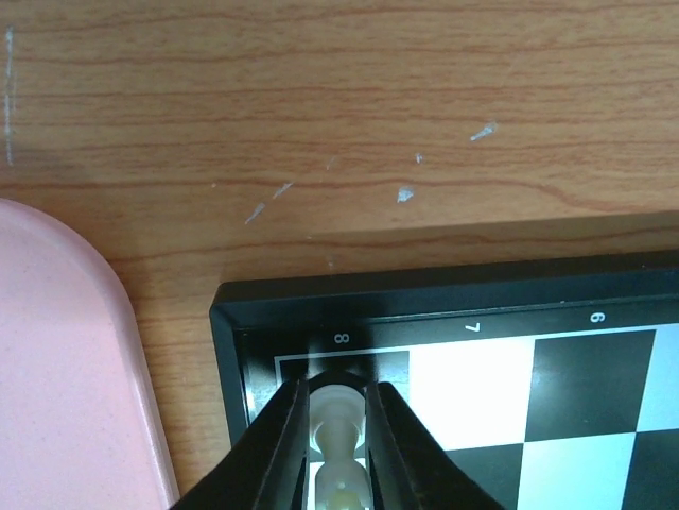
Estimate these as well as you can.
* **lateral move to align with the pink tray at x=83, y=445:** left: 75mm
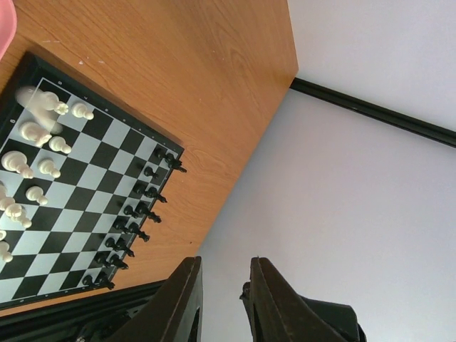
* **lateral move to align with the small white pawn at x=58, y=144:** left: 177mm
